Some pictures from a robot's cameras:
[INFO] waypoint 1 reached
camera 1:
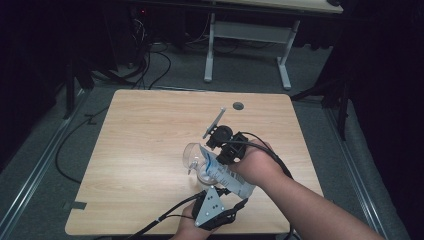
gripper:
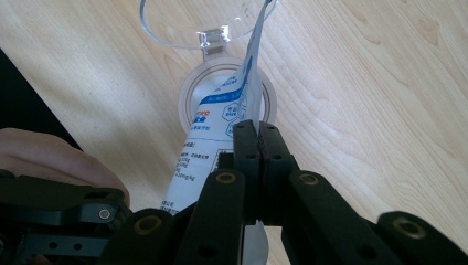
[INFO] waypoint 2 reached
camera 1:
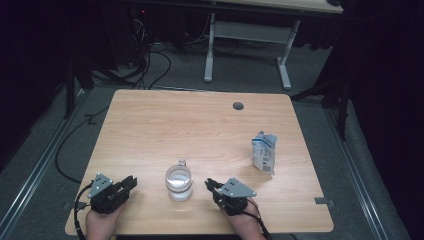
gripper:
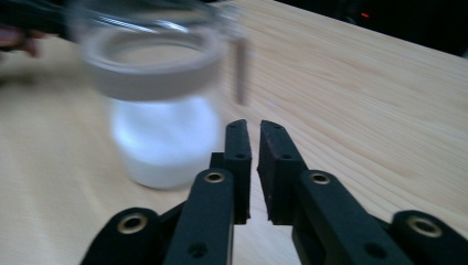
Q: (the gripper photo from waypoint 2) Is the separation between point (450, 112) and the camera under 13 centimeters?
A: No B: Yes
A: A
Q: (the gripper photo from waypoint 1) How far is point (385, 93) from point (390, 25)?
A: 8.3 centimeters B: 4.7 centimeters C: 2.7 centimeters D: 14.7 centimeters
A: A
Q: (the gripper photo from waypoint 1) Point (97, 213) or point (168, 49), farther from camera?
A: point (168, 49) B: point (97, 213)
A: A
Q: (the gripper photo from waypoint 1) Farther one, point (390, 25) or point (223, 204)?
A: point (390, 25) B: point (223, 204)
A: A
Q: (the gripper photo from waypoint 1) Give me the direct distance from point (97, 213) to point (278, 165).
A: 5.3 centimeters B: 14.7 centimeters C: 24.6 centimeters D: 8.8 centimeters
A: D
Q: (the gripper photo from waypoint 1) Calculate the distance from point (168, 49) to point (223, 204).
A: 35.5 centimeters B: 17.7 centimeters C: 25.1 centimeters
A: C
